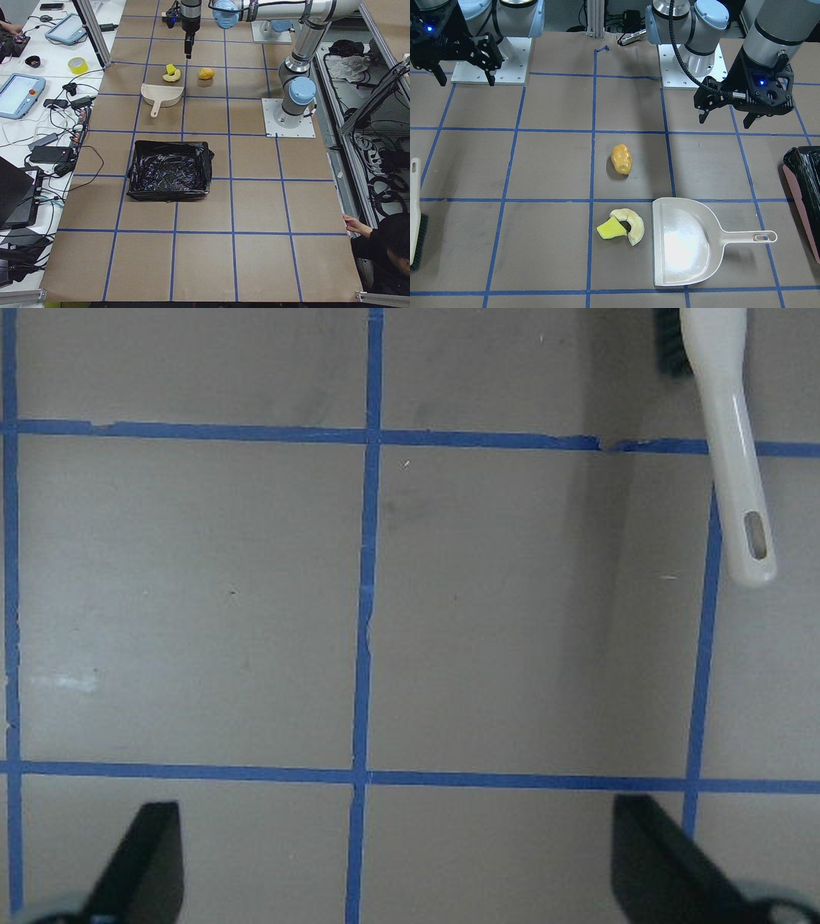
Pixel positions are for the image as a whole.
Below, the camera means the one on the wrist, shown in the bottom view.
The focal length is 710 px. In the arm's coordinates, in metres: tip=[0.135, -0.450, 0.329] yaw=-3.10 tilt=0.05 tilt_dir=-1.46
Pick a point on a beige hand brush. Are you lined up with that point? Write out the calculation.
Beige hand brush: at (727, 360)
Spot straight below the gripper: (362, 619)
Error right in the image ≈ 0.218 m
Error up in the image ≈ 0.161 m
Image right, in the arm's axes = (cos(yaw), sin(yaw)) = (cos(-3.10), sin(-3.10)) = (-0.999, -0.042)
Image up, in the arm's axes = (-sin(yaw), cos(yaw)) = (0.042, -0.999)
Move = error right × image right + error up × image up = 0.218 × (-0.999, -0.042) + 0.161 × (0.042, -0.999) = (-0.211, -0.170) m
New position = tip + move = (0.135, -0.450) + (-0.211, -0.170) = (-0.076, -0.620) m
Distance to move = √((-0.211)² + (-0.170)²) = 0.271 m
Lined up (within 0.02 m)? 0.271 ≥ 0.02, so no
